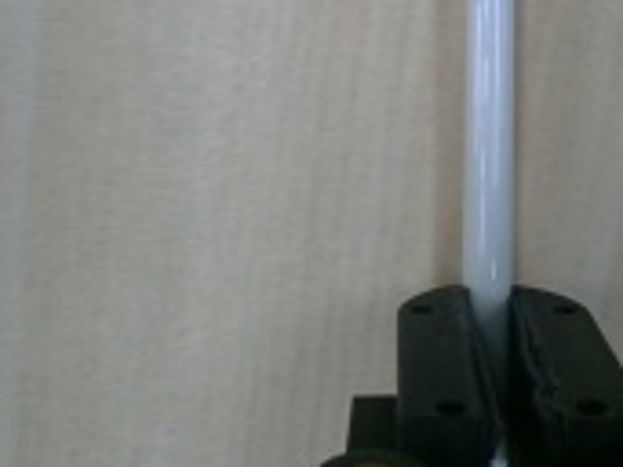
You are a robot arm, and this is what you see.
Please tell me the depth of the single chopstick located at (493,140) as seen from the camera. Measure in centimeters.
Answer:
The single chopstick located at (493,140) sits about 10.8 cm away.
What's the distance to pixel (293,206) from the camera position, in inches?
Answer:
4.5 in or so.
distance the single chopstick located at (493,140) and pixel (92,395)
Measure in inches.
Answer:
2.7 in
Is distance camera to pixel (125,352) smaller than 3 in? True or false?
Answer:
False
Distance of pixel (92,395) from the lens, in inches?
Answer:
It's 4.8 in away.
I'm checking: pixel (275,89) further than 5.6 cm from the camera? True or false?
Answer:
True
